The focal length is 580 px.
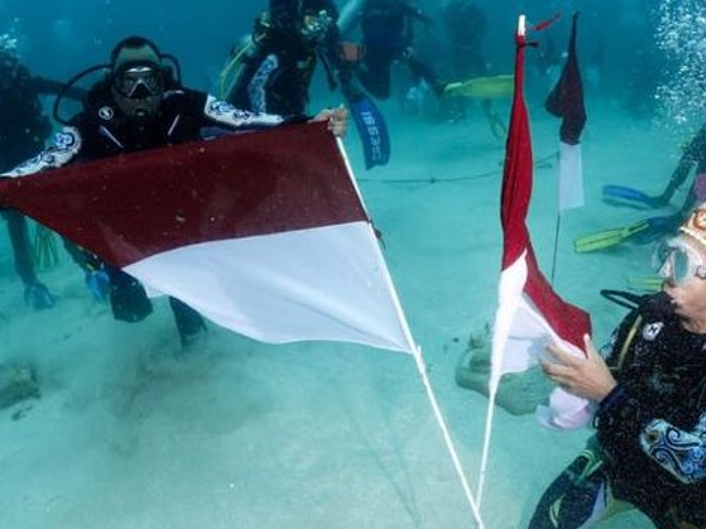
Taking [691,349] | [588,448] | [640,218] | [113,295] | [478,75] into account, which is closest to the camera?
[691,349]

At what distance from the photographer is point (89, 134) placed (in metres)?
4.58

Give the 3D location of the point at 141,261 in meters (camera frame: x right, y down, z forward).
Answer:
(-1.19, -0.02, 3.37)

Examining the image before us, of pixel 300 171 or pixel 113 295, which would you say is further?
pixel 113 295

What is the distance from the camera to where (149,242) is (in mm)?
3349

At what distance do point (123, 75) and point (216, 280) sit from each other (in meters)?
2.02

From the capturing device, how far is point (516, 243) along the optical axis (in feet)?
7.41

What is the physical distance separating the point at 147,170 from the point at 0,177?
2.73 ft

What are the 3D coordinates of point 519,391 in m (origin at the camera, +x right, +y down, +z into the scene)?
(1.58, 1.20, 5.50)

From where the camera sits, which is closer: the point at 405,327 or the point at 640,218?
the point at 405,327

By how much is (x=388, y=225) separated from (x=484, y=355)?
4642mm

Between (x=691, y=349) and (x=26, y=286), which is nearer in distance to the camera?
(x=691, y=349)

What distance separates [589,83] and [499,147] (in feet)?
21.6

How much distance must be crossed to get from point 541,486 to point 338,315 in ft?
8.62

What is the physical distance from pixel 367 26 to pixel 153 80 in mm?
7354

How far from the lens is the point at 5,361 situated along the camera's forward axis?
298 inches

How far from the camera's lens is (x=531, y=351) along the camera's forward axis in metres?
2.90

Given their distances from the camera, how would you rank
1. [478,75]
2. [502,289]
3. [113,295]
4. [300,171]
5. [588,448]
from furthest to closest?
[478,75] > [113,295] > [588,448] > [300,171] > [502,289]

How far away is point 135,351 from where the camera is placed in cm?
715

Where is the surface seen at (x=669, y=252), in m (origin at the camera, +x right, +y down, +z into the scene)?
(1.47, -0.06, 2.66)

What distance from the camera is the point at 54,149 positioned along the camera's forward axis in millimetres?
4299

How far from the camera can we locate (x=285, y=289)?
331cm

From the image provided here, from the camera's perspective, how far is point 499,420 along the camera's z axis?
17.5 feet
